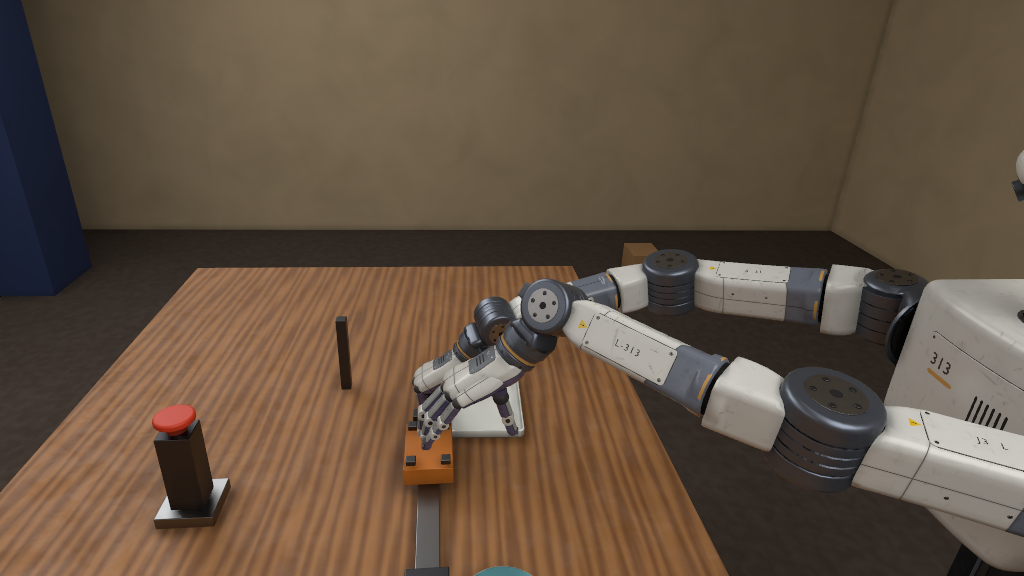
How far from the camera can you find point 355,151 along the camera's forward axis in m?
4.19

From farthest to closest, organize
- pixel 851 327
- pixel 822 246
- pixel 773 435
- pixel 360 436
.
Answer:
pixel 822 246
pixel 360 436
pixel 851 327
pixel 773 435

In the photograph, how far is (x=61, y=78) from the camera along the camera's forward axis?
12.476 feet

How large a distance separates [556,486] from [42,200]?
3.41 metres

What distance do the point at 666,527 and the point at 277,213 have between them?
12.916 ft

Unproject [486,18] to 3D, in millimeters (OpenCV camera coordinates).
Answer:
(-162, -1714, 3925)

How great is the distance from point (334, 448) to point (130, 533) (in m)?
0.32

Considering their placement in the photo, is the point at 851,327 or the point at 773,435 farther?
the point at 851,327

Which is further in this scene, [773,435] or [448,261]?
[448,261]

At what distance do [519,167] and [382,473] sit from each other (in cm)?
352.2

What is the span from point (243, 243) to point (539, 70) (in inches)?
89.55

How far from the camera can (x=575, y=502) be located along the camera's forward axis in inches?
39.49

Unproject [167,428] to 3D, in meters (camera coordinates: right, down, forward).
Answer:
(-0.481, 0.196, 0.862)

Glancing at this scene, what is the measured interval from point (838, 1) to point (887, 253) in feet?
5.66

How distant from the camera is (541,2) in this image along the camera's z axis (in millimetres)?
3921

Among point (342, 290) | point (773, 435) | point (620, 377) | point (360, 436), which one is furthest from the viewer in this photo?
point (342, 290)

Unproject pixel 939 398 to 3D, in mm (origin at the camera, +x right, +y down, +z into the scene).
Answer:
(539, 139, 778)

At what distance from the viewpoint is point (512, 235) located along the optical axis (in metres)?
4.45

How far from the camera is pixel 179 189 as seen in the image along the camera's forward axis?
4163 millimetres

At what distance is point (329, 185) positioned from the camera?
4264 millimetres

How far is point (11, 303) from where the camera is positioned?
3.21 metres

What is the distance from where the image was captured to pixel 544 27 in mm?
3986
